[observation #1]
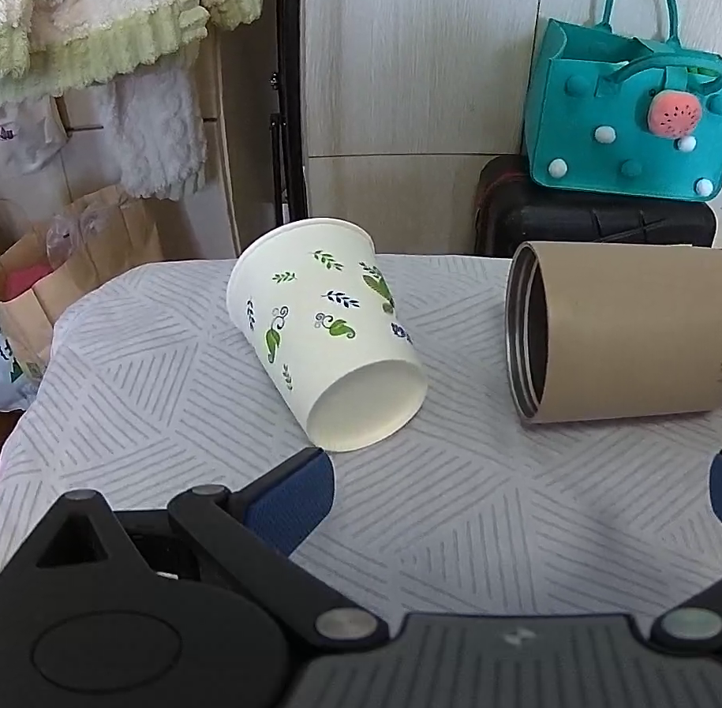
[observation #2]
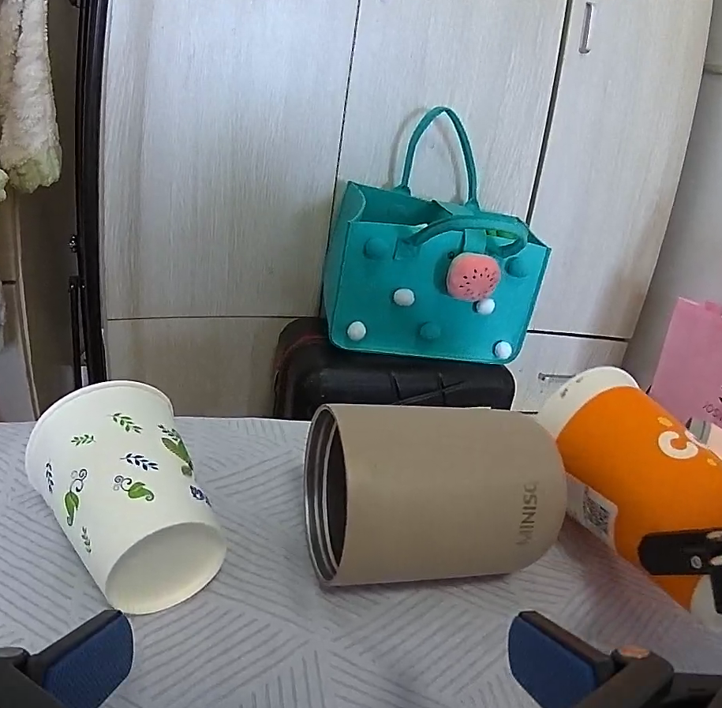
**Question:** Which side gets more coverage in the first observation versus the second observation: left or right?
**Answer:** Left

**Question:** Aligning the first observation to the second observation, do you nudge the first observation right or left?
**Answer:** Left

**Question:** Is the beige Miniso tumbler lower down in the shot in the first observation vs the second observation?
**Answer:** No

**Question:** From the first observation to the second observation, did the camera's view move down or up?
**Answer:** Up

